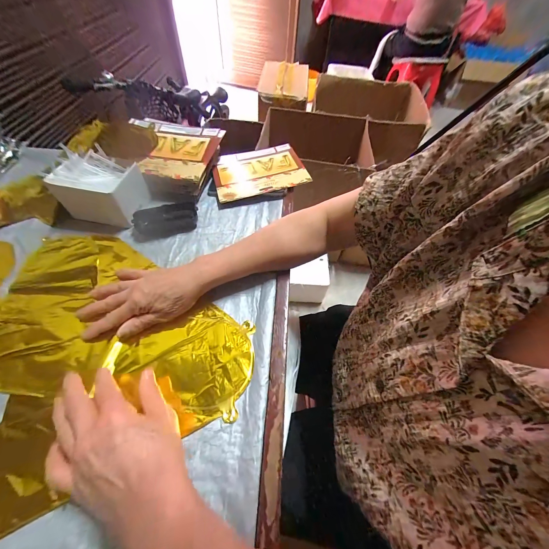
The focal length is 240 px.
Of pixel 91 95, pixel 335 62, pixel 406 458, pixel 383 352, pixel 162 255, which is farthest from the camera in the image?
pixel 335 62

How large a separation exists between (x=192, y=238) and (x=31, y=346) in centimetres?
26.8

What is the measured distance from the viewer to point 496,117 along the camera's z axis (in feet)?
0.673

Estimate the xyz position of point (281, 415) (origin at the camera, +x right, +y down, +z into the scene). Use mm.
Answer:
(8, 163, 282)

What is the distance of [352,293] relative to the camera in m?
1.232

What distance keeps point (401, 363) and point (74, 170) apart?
1.865ft

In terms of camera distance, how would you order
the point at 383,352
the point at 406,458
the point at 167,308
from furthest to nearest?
the point at 167,308
the point at 383,352
the point at 406,458

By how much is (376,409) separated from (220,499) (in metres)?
0.188

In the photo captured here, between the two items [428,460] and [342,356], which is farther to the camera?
[342,356]

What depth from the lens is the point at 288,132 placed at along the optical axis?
119.3 cm

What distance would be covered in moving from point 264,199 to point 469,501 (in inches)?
18.88

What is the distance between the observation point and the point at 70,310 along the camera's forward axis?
0.357 m

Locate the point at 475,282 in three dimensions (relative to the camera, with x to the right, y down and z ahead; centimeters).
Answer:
(15.0, 0.6, 18.2)

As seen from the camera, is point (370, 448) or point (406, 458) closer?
point (406, 458)

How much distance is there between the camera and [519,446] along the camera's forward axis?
147mm

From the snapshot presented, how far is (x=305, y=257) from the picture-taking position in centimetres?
38.1

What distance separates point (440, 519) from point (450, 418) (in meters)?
0.075

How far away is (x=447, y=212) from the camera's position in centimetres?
24.2

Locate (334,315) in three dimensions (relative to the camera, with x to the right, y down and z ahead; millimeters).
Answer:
(138, 94, 559)

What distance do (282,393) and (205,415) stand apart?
95mm

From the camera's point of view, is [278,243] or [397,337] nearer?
[397,337]

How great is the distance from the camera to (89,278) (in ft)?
1.263

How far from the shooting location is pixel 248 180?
51.4cm
